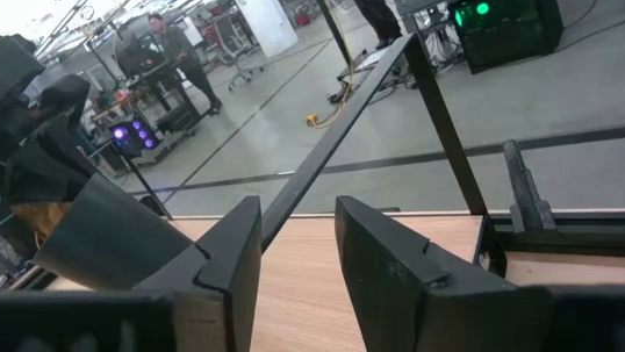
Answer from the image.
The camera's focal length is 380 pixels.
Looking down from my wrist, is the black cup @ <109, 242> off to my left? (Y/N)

Y

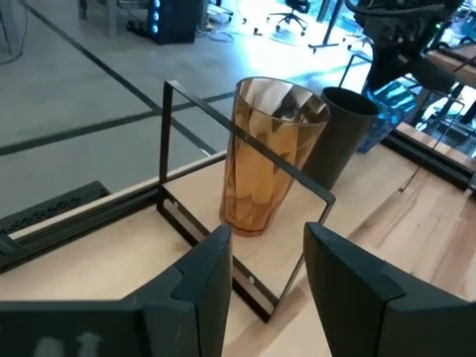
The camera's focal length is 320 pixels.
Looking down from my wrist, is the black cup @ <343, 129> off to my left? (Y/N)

N

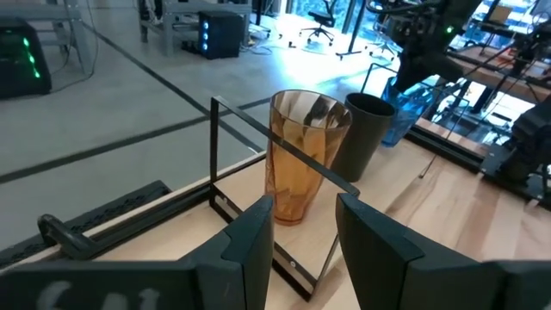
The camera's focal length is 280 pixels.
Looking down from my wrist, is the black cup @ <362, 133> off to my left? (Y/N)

N

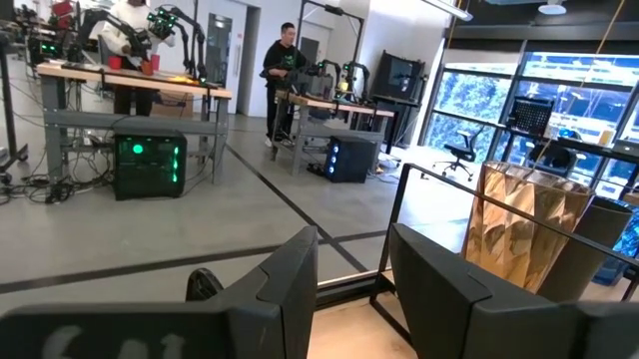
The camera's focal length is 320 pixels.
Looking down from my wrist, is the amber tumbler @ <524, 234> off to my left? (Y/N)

N

